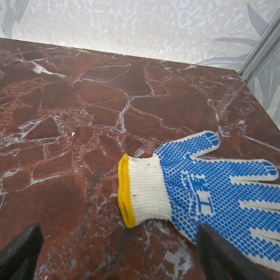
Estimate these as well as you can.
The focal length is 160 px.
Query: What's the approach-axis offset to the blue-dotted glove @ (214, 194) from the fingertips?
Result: 0.073 metres forward.
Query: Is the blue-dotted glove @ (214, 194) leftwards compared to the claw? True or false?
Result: False.
